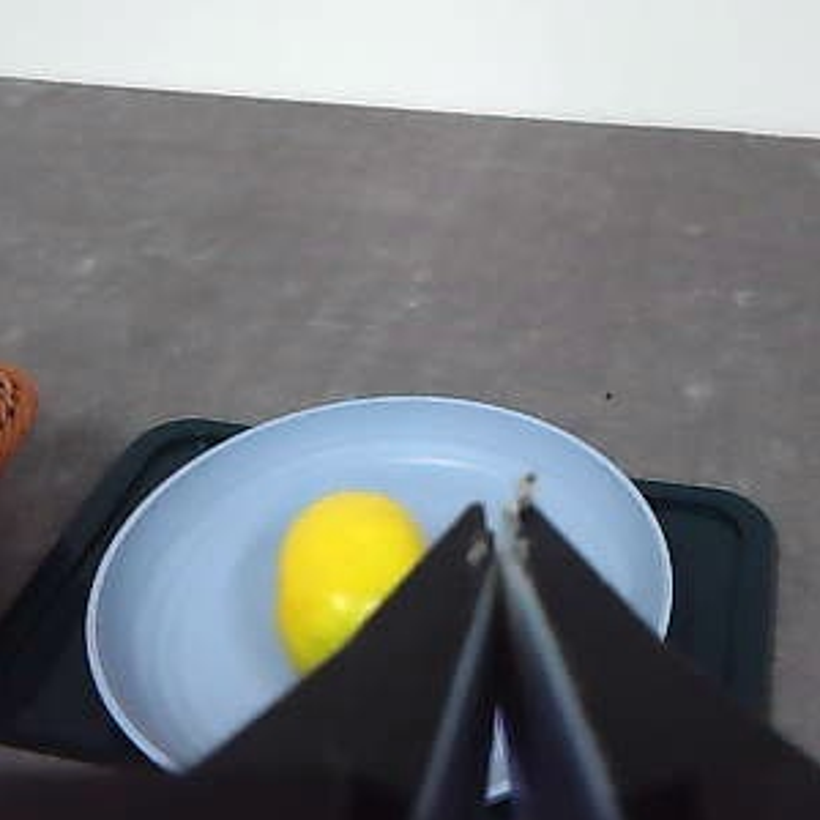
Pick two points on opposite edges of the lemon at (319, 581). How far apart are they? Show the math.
True size ~ 5.4 cm
Edge pixels: (279, 627), (391, 500)
Size in pixels = sqrt((391 - 279)**2 + (627 - 500)**2) = 169 px
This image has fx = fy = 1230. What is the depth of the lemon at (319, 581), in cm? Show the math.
Distance = focal length * true size / size in pixels = 1230 * 5.4 / 169 = 39.3 cm
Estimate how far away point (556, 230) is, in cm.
68.9
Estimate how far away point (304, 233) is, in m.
0.690
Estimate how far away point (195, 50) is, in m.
0.845
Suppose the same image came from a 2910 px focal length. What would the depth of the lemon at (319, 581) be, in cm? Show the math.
Distance = focal length * true size / size in pixels = 2910 * 5.4 / 169 = 93.0 cm
